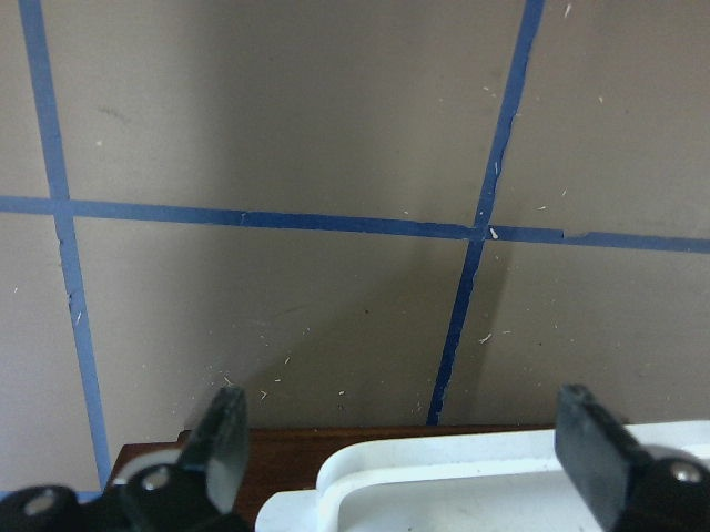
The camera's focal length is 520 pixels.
Prompt: Is the camera more than 27 centimeters away from the spot at (434, 314)? (yes/no)
Response: Yes

Prompt: camera to the spot at (342, 233) distance pls
In cm, please.
Response: 30.9 centimeters

Prompt: In this picture, how far from the camera is the spot at (605, 423) (cm)?
Response: 11.7 centimeters

Prompt: Work out how far the spot at (88, 302) is from the camera's viewpoint. In cm, please.
Response: 31.4 centimeters

Prompt: Say the depth of the spot at (23, 177). In cm, please.
Response: 27.6 centimeters

